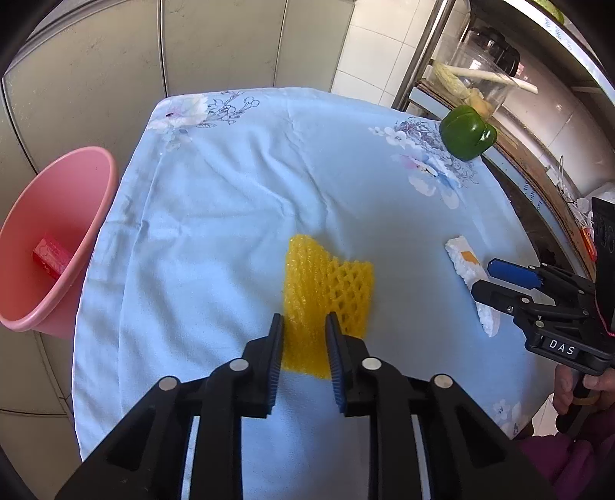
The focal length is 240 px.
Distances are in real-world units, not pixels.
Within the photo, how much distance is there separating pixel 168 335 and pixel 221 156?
0.524 feet

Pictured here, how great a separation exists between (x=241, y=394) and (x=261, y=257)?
10.0cm

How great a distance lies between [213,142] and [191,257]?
13.0cm

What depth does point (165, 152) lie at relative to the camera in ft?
0.596

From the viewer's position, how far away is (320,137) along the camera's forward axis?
0.233 meters

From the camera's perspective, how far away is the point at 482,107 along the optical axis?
0.360m

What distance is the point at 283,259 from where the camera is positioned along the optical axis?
0.518 feet

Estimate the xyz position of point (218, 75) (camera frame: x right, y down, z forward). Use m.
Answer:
(-0.250, -0.528, 0.487)

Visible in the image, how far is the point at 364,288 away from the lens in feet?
0.454

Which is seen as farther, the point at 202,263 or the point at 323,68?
the point at 323,68

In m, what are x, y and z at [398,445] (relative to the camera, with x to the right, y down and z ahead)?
(0.023, 0.046, 0.043)

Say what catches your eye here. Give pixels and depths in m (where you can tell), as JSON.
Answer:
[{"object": "blue flowered tablecloth", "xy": [230, 215], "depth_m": 0.166}, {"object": "pink bin", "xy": [77, 193]}, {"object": "yellow foam net", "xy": [327, 285]}]

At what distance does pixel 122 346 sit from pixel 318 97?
338 mm

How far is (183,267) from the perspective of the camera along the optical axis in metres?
0.140

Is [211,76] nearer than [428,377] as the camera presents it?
No

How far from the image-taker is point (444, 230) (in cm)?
20.5

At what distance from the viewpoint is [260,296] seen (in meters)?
0.142

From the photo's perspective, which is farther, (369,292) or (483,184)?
(483,184)
